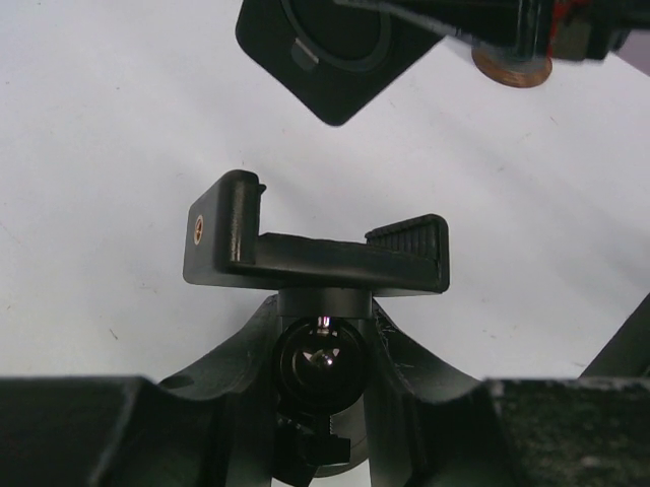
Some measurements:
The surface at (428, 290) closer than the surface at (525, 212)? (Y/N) Y
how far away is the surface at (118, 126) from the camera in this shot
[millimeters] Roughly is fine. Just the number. 373
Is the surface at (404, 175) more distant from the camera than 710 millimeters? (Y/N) N
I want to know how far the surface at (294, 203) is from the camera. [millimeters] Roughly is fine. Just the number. 351
